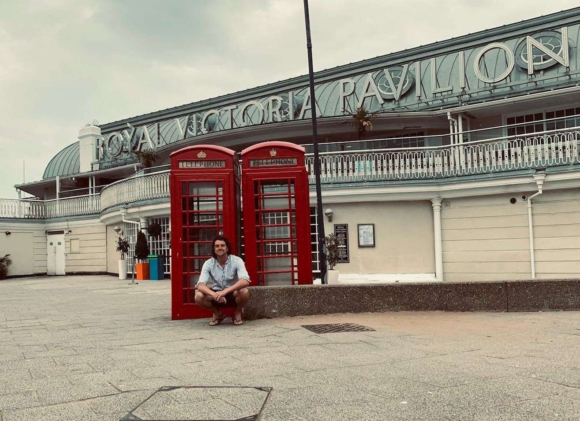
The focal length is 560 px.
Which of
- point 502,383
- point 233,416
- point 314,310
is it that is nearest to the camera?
point 233,416

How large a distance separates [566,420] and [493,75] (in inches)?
736

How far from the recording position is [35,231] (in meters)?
30.2

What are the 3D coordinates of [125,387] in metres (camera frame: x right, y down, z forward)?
(-1.39, 1.50, 4.73)

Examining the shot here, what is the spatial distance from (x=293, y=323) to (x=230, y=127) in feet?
56.9

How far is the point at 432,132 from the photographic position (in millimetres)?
21453

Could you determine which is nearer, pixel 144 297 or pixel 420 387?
pixel 420 387

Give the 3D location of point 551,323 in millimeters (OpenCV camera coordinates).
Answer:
(3685, 1597, 7902)

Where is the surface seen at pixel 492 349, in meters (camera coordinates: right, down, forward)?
(2.21, 1.52, 6.12)

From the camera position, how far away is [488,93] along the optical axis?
2019 cm

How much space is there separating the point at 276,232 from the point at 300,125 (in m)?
12.0

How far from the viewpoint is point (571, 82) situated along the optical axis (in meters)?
18.5

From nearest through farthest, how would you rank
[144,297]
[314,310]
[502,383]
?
[502,383] → [314,310] → [144,297]

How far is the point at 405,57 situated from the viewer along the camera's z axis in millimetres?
23453

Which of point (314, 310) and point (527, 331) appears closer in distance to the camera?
point (527, 331)

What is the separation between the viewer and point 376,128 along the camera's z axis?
20.8 meters

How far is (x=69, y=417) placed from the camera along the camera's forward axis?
3.95 meters

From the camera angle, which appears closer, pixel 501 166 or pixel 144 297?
pixel 144 297

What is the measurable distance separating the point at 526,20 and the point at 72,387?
21262 millimetres

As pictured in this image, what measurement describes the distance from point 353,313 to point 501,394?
15.9ft

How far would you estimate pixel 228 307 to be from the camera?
27.6 feet

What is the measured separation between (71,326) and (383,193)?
11.8 metres

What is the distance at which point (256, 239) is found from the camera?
931cm
